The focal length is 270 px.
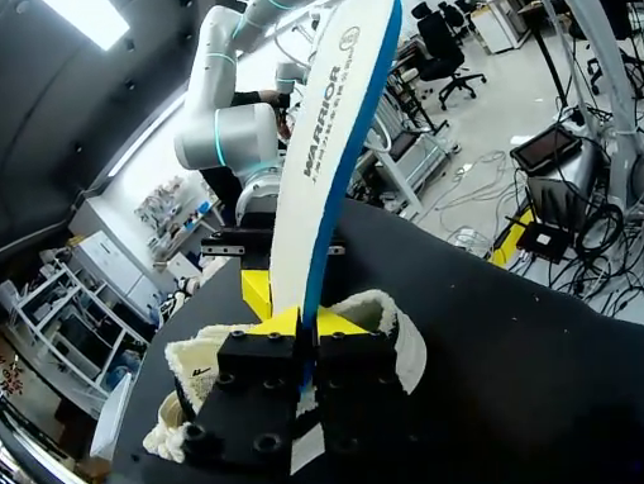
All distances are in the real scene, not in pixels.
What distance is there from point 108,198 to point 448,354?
5.629 metres

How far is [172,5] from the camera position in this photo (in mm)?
2099

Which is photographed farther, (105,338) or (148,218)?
(148,218)

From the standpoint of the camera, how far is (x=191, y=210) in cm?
448.7

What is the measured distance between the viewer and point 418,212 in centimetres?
161.1

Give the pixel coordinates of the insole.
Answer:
(333, 129)

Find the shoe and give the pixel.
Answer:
(390, 326)

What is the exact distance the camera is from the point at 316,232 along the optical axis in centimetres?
9.4

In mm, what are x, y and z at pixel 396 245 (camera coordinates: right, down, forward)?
(77, 4, 269)

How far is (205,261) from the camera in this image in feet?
5.077

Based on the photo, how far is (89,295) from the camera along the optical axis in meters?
2.581

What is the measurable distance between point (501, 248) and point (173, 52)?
511.9 cm

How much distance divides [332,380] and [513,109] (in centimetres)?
238.6

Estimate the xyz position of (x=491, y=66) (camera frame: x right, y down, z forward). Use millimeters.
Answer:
(2218, -2127, 2338)

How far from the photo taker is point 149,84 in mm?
3271

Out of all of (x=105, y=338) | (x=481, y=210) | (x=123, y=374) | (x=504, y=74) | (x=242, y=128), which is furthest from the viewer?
(x=105, y=338)

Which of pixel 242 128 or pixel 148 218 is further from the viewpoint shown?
pixel 148 218

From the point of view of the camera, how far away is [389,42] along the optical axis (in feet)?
0.220

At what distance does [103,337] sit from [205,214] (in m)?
2.665
